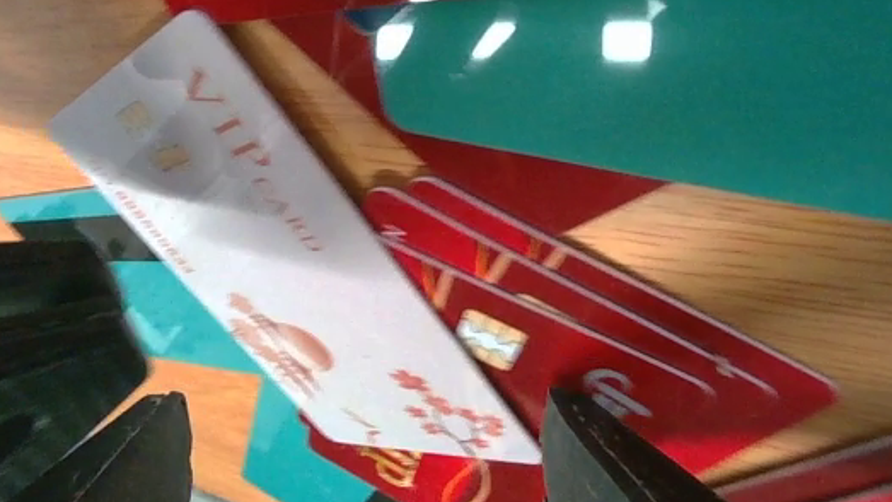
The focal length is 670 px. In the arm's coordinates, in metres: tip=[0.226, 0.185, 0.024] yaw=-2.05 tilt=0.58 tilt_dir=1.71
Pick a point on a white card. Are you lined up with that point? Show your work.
White card: at (179, 135)
Where the gripper would land: (408, 355)
Offset right in the image: about -0.038 m
Offset up in the image: about 0.029 m
Image right, in the arm's axes = (cos(yaw), sin(yaw)) = (cos(-2.05), sin(-2.05)) = (-0.461, -0.887)
Image up, in the arm's axes = (-sin(yaw), cos(yaw)) = (0.887, -0.461)
Move = offset right * image right + offset up * image up = -0.038 * (-0.461, -0.887) + 0.029 * (0.887, -0.461) = (0.043, 0.020) m
Goal = tip + move = (0.226, 0.185) + (0.043, 0.020) = (0.269, 0.205) m
Distance to move = sqrt(0.043^2 + 0.020^2) = 0.047 m
Lined up (within 0.02 m)? 0.047 >= 0.02, so no
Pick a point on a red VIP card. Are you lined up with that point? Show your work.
Red VIP card: at (875, 461)
Where the gripper would land: (408, 355)
Offset right in the image: about 0.057 m
Offset up in the image: about 0.016 m (measured parallel to the ground, though from here the point appears below the landing spot)
Image right, in the arm's axes = (cos(yaw), sin(yaw)) = (cos(-2.05), sin(-2.05)) = (-0.461, -0.887)
Image up, in the arm's axes = (-sin(yaw), cos(yaw)) = (0.887, -0.461)
Move = offset right * image right + offset up * image up = 0.057 * (-0.461, -0.887) + 0.016 * (0.887, -0.461) = (-0.012, -0.058) m
Goal = tip + move = (0.226, 0.185) + (-0.012, -0.058) = (0.214, 0.127) m
Distance to move = sqrt((-0.012)^2 + (-0.058)^2) = 0.059 m
Lined up (within 0.02 m)? 0.059 >= 0.02, so no
